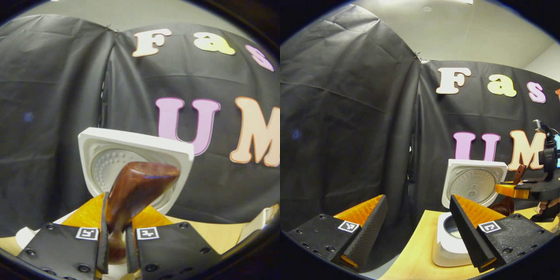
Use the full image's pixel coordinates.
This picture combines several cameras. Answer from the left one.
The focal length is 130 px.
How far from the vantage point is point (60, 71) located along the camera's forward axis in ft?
1.329

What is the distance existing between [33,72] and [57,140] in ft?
1.206

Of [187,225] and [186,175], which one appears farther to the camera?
[186,175]

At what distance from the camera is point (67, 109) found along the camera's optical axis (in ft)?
1.633

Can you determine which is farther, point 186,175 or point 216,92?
point 216,92

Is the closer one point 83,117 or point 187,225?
point 187,225

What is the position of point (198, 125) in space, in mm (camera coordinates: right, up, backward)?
(267, 75, -526)

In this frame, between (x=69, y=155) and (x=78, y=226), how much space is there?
558 millimetres

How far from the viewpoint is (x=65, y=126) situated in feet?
1.655

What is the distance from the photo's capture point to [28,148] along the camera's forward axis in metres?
0.342

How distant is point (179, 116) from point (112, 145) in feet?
1.461

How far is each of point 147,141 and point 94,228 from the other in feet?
0.518

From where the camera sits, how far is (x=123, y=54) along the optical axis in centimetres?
64.2

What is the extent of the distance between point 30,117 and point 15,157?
0.190 m

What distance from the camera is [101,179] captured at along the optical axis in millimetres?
253

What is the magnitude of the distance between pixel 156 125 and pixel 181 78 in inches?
12.04

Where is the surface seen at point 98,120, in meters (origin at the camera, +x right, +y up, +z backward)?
(-0.218, 0.120, -0.632)

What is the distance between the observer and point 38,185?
0.377 metres

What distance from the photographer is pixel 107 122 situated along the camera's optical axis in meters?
0.667

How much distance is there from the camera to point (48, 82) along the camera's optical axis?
37.2 centimetres

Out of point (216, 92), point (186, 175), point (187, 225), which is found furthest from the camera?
point (216, 92)

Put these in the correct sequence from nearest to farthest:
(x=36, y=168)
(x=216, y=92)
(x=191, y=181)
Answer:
(x=36, y=168) → (x=216, y=92) → (x=191, y=181)

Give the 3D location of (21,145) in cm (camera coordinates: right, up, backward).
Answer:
(-43.7, -2.1, -31.3)
